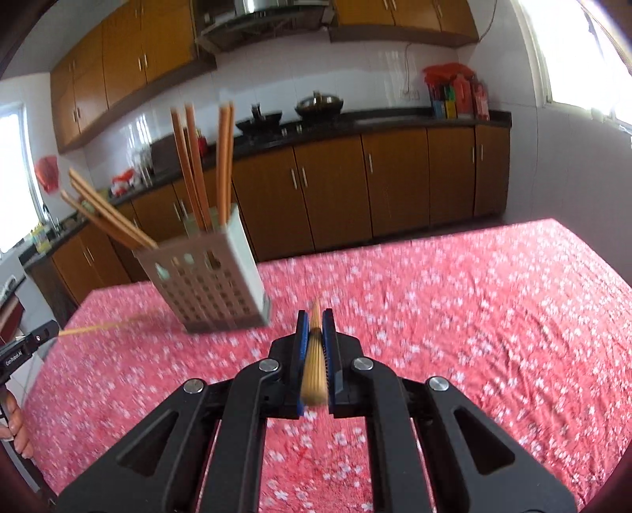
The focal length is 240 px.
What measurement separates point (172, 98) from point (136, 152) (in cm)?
54.5

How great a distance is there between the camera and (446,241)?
38.9 cm

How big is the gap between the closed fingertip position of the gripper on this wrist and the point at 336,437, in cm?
12.7

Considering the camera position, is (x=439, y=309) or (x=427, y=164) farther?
(x=427, y=164)

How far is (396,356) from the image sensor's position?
0.230 metres

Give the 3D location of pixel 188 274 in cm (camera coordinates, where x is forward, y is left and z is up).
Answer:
(25.0, 14.4, -2.1)

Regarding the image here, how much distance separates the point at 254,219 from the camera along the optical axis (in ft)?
4.718

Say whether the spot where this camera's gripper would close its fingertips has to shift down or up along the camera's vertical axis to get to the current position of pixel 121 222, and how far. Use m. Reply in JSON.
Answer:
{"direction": "up", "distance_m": 0.072}

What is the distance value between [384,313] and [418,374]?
0.311 ft

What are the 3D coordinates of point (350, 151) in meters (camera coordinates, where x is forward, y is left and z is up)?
(1.264, -0.196, 0.585)

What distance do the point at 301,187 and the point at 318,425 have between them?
1.300m

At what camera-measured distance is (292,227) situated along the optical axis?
1.485m

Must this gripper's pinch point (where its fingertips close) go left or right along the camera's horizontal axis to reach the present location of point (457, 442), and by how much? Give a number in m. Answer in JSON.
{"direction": "right", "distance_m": 0.033}

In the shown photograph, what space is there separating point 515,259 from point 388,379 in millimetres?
398

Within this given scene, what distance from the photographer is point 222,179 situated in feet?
0.601

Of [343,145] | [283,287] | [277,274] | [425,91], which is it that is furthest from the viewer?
[425,91]

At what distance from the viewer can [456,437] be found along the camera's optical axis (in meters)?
0.039

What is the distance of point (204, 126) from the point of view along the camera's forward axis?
1.581 m

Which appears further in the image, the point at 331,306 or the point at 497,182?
the point at 497,182

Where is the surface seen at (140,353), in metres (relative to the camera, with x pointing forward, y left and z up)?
(0.278, 0.266, -0.147)

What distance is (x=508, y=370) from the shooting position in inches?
6.67

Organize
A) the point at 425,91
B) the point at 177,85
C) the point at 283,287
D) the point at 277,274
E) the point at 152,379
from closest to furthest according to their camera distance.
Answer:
the point at 152,379 < the point at 283,287 < the point at 277,274 < the point at 177,85 < the point at 425,91

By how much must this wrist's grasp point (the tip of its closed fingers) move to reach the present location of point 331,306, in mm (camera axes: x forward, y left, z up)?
(182, -19, -29)

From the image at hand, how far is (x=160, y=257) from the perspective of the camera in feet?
0.764

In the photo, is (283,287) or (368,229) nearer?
(283,287)

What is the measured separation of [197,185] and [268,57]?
1874 mm

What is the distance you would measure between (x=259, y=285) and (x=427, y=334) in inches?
8.34
